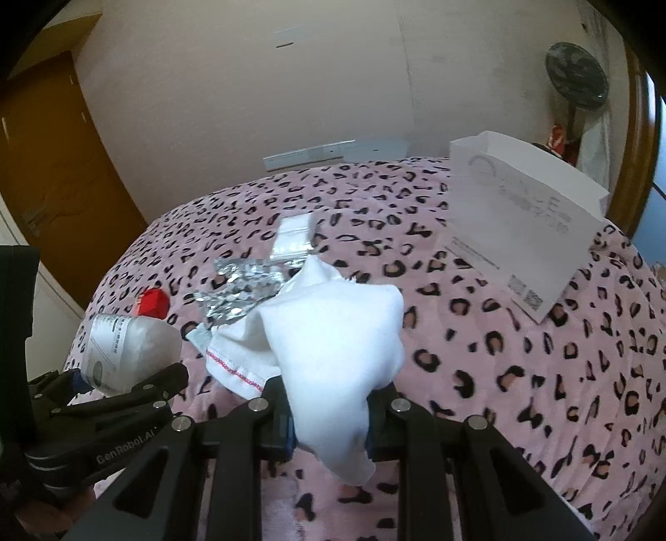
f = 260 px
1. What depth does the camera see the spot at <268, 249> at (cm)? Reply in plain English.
The camera sees the spot at <268, 249> at a depth of 44.2 cm.
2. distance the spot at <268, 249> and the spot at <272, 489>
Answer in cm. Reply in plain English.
Measured point to point, the spot at <268, 249> and the spot at <272, 489> are 37.1 cm apart.
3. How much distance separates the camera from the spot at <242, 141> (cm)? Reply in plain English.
Seen from the camera, the spot at <242, 141> lies at a depth of 118.8 cm.
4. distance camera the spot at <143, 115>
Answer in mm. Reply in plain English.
The spot at <143, 115> sits 988 mm from the camera.
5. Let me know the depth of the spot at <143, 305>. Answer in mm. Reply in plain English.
Along the camera's viewing axis, the spot at <143, 305> is 386 mm out.
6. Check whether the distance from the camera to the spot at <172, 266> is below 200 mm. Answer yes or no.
No.
